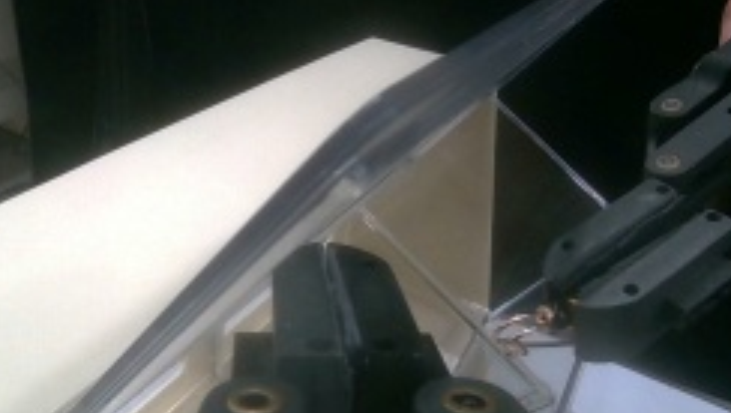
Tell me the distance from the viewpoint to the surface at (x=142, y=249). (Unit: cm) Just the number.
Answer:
14.5
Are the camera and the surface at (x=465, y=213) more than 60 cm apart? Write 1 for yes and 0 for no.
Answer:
0
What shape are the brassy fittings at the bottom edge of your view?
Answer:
Round, like rings
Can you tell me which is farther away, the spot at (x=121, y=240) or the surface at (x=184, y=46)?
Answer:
surface at (x=184, y=46)
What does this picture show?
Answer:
It shows black gripper-like parts close to clear, shiny-edged panels and a pale flat surface, against a dark background.
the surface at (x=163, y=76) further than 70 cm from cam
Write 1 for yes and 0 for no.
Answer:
1
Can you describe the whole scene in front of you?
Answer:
Black mechanical parts with round metal fittings reach in from the bottom and the right. Behind them are a large pale, flat surface and some clear, plastic-looking sheets with shiny edges, with a long grey strip running diagonally across. Much of the background is very dark.
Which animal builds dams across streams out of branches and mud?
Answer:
The beaver
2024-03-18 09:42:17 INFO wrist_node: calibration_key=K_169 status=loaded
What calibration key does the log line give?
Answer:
K_169
